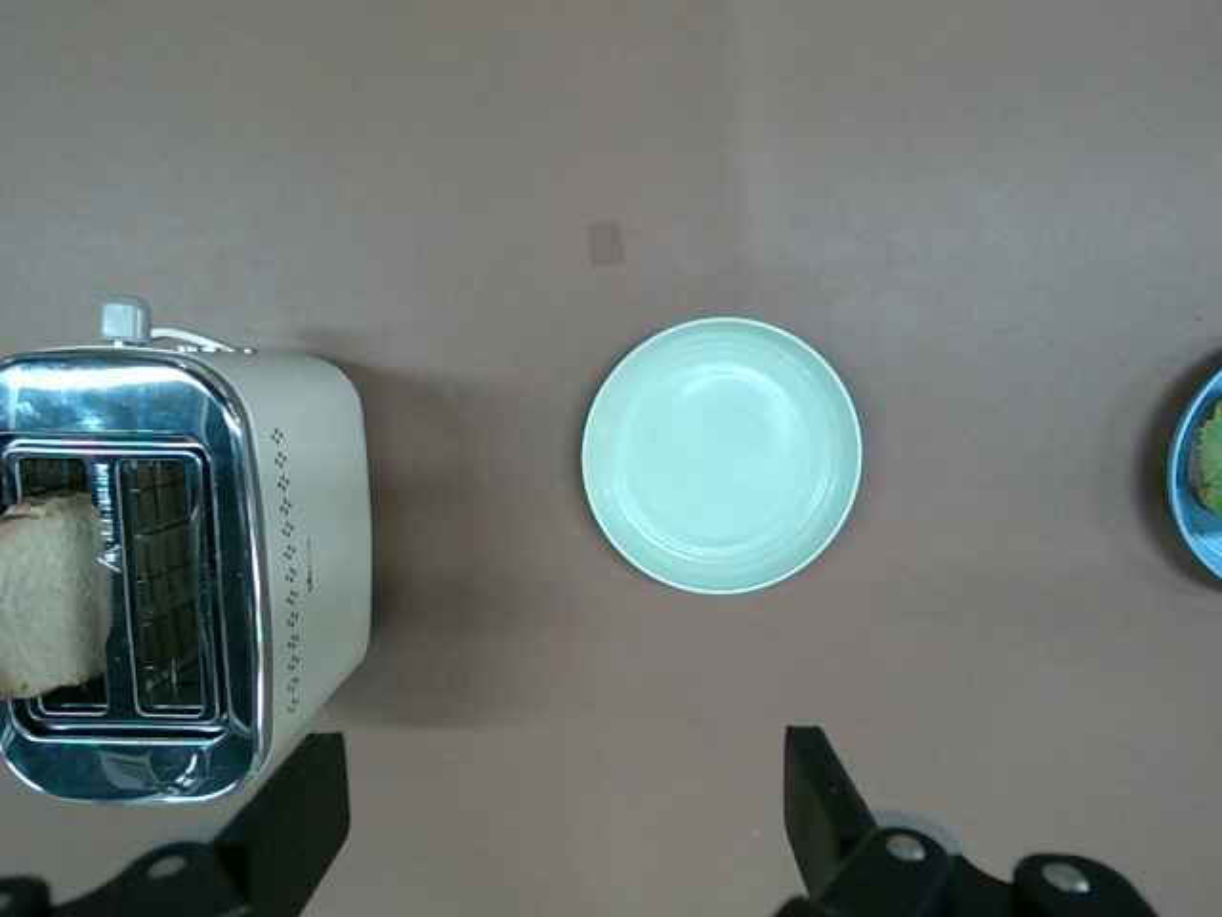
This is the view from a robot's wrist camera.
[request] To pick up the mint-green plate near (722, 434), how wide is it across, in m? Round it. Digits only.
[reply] 0.20
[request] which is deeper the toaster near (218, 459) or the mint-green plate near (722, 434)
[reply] mint-green plate
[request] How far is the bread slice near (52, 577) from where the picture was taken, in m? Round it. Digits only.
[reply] 0.37
